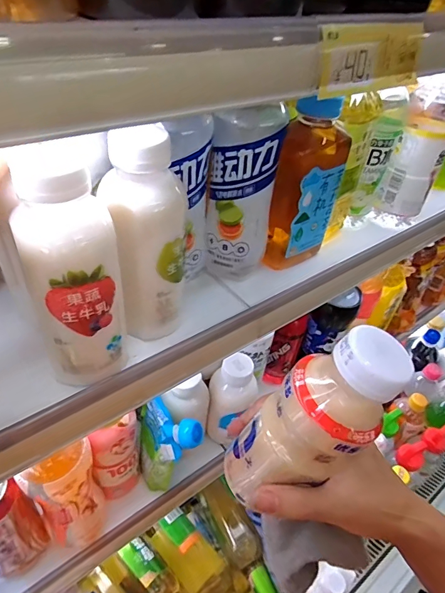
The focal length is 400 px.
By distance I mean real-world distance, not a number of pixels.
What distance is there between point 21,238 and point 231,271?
8.45 inches

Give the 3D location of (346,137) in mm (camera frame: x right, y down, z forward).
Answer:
(119, -153, 385)

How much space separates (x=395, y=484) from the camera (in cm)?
28.2

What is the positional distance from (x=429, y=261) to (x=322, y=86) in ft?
1.73

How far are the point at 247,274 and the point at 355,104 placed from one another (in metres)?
0.19

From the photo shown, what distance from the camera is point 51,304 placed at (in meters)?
0.25

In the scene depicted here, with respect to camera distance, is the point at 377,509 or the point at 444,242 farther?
the point at 444,242

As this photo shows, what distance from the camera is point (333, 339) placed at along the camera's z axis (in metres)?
0.59

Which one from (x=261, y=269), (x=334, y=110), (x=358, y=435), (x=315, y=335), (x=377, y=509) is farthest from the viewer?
(x=315, y=335)

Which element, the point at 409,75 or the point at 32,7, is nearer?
the point at 32,7

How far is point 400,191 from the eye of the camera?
494 mm

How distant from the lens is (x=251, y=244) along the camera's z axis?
388 millimetres

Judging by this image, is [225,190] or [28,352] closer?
[28,352]

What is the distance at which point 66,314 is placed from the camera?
256 millimetres

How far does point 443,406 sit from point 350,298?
1.237ft

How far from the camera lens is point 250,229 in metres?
0.38

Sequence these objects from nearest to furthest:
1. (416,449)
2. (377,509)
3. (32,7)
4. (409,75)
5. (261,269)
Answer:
(32,7) → (377,509) → (409,75) → (261,269) → (416,449)

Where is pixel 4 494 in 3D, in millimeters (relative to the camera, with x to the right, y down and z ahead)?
(-196, 178, 359)

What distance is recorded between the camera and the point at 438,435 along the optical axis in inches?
28.07

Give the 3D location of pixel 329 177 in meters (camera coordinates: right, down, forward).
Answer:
(0.104, -0.115, 0.389)

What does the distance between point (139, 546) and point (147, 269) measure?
0.54 m

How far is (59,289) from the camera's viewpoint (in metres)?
0.24

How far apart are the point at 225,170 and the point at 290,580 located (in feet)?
1.05
